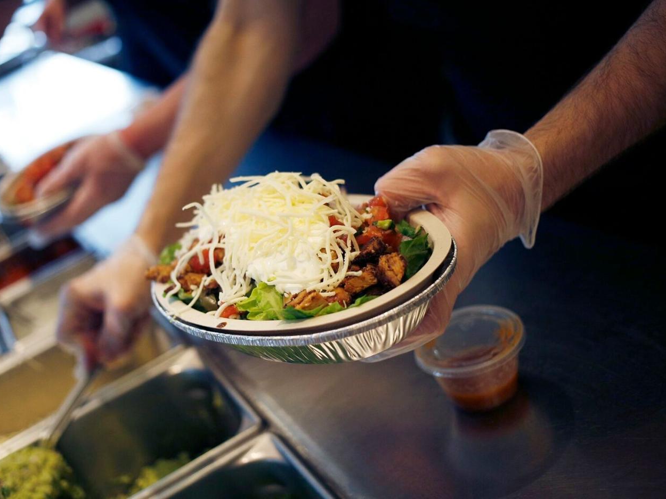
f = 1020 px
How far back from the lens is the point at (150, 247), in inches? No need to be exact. 35 inches
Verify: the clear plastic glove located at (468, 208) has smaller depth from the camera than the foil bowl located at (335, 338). no
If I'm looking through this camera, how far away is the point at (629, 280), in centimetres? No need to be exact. 76 centimetres
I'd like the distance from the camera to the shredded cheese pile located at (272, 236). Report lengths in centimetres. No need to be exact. 61 centimetres
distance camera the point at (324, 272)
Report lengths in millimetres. 587 millimetres
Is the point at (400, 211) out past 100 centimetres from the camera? no
